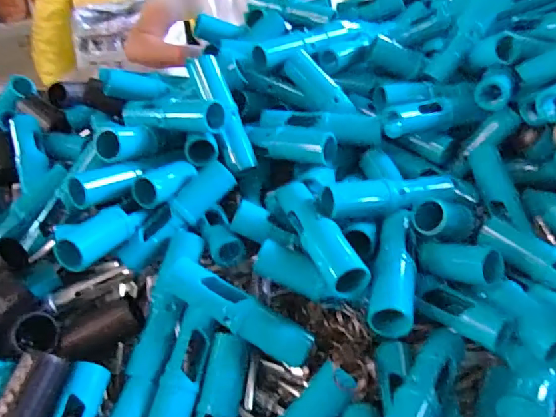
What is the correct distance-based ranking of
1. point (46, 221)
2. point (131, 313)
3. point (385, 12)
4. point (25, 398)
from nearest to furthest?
point (25, 398)
point (131, 313)
point (46, 221)
point (385, 12)

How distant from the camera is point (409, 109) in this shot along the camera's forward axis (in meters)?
0.463

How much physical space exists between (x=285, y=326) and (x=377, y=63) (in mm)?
321

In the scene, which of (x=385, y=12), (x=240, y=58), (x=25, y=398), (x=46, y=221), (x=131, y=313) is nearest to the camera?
(x=25, y=398)

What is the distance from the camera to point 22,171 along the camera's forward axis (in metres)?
0.531

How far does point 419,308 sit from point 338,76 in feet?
0.949

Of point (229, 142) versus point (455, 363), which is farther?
point (229, 142)

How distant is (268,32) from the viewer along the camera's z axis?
631 mm

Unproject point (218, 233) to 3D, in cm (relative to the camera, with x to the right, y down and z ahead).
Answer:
(-5.2, 2.2, 43.7)

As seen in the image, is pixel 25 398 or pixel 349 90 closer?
pixel 25 398

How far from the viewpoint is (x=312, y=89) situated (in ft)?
1.706

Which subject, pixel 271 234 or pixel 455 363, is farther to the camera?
pixel 271 234

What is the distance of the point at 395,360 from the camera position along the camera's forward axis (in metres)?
0.378

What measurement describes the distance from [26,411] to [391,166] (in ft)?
1.175

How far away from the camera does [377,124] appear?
47.8cm

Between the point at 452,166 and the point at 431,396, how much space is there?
0.878ft

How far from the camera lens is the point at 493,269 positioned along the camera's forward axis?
0.375 meters

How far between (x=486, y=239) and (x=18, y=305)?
0.386 metres

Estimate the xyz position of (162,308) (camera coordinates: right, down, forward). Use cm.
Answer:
(-9.2, 8.0, 40.1)

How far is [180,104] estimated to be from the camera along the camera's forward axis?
48.2 cm

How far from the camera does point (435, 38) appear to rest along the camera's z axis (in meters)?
0.544

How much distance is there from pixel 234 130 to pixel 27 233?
0.213m

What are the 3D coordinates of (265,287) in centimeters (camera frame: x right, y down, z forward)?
(-1.1, 6.7, 42.7)
